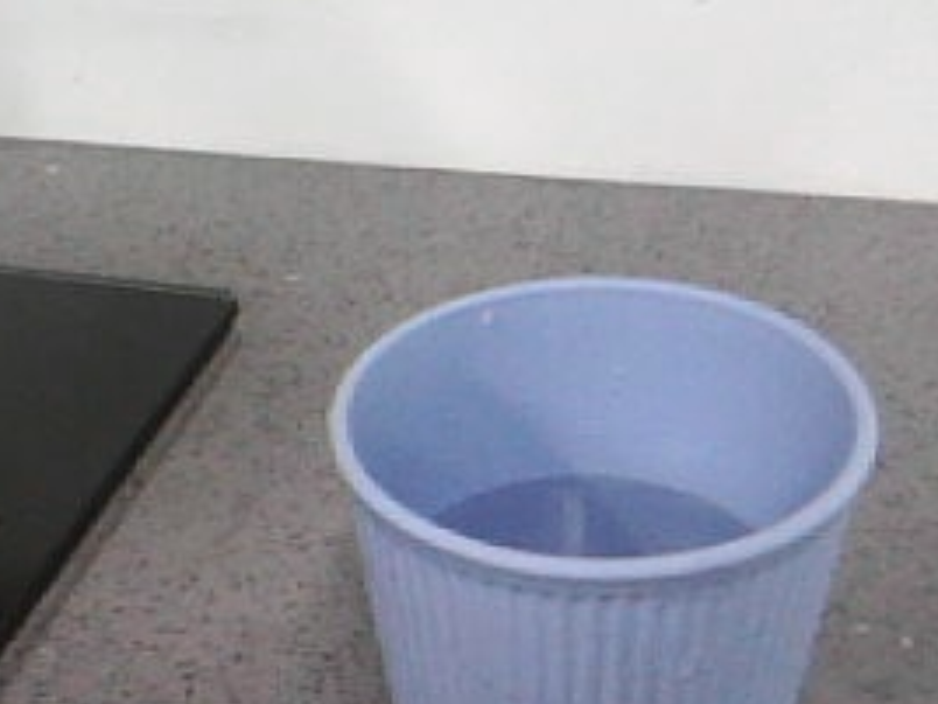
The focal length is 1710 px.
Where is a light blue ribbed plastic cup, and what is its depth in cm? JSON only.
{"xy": [607, 474], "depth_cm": 31.2}
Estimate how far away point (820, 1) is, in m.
0.51
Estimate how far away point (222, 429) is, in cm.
46.6
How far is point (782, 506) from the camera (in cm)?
27.7
